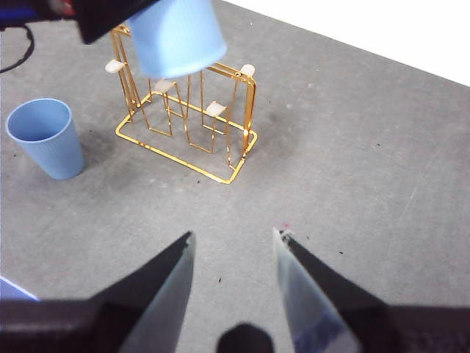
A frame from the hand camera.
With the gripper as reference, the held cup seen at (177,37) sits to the left.
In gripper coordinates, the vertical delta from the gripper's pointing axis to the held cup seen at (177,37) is 79 mm up.
